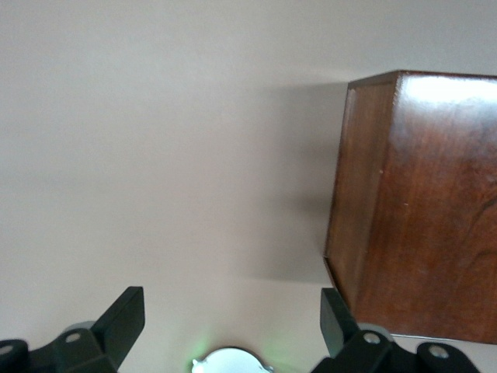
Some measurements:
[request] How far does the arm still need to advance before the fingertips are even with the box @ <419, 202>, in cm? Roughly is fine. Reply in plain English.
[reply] Depth-wise, along the approach, the box @ <419, 202> lies in front of the fingers by 20 cm.
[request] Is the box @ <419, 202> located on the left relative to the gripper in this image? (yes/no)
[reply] No
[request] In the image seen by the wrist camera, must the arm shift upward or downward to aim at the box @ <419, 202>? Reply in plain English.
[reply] Aiming the end effector at the box @ <419, 202> requires, in the camera image, a move up.
